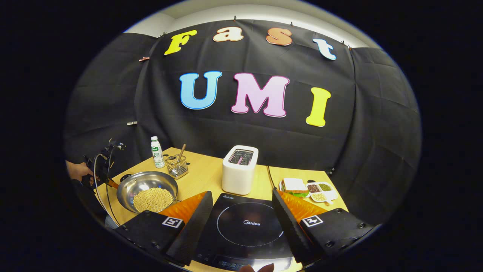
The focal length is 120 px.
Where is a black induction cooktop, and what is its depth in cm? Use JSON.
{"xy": [241, 226], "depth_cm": 27.0}
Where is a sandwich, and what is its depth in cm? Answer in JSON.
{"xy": [302, 186], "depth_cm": 45.9}
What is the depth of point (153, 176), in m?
0.404
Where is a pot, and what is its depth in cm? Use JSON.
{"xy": [146, 186], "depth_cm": 36.5}
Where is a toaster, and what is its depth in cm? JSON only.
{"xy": [240, 170], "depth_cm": 42.5}
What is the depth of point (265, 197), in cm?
46.8
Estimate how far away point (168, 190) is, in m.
0.378
